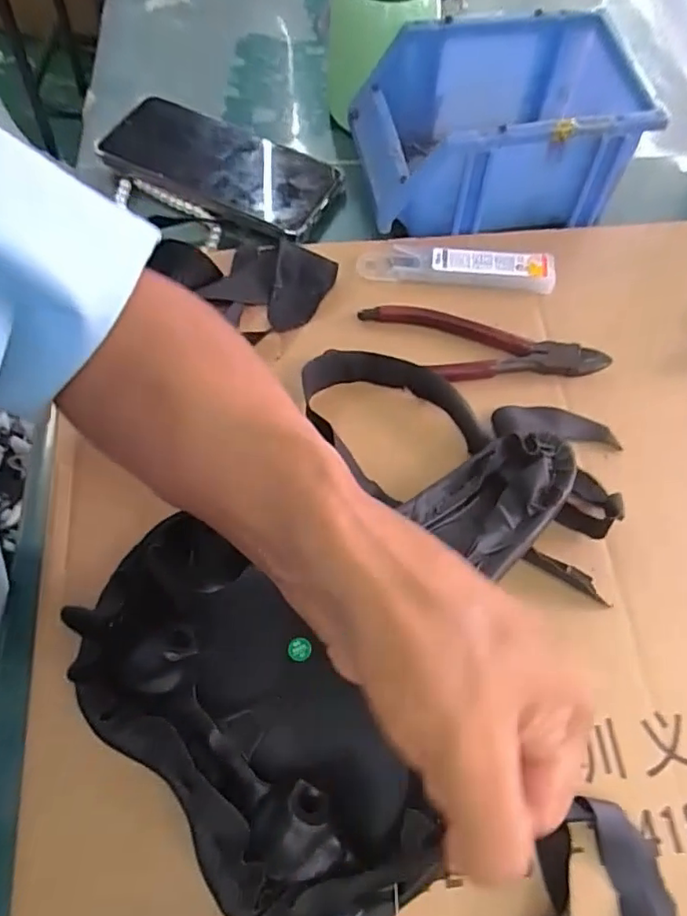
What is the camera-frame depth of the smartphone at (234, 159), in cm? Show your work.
Edges: (108, 131), (324, 214)
True size across the view: about 16.3 cm
Apparent size = sqrt((324 - 108)^2 + (214 - 131)^2) = 231 px
Focal length: about 560 px
Depth = focal length * true size / apparent size = 560 * 16.3 / 231 = 39.5 cm
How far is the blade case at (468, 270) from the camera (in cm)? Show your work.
Edges: (360, 258), (556, 273)
True size across the view: about 12.6 cm
Apparent size = sqrt((556 - 360)^2 + (273 - 258)^2) = 197 px
Depth = focal length * true size / apparent size = 560 * 12.6 / 197 = 35.8 cm
